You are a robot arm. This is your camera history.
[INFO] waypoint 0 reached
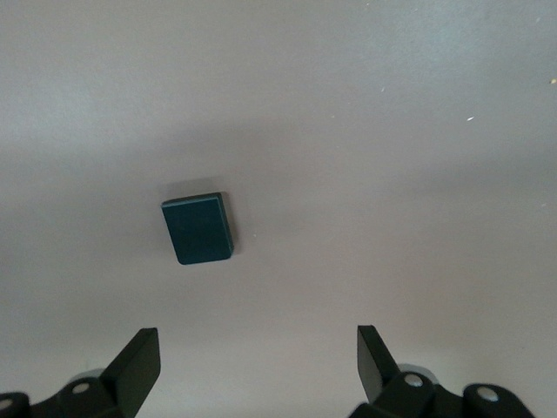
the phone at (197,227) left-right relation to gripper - Left
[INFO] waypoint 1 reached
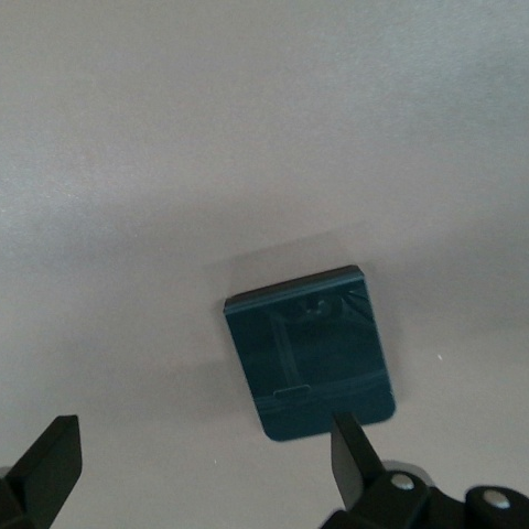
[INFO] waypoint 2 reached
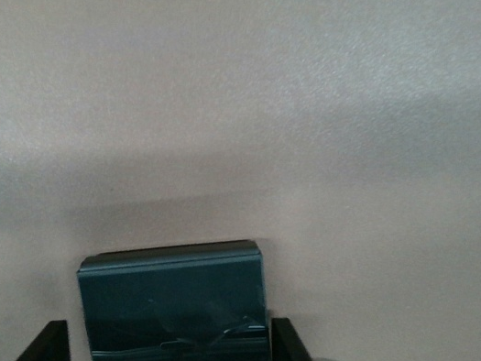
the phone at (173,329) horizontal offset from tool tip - Right: 0.3 centimeters
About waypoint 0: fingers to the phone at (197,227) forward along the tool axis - 24.4 centimeters
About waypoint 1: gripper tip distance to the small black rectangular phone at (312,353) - 7.2 centimeters
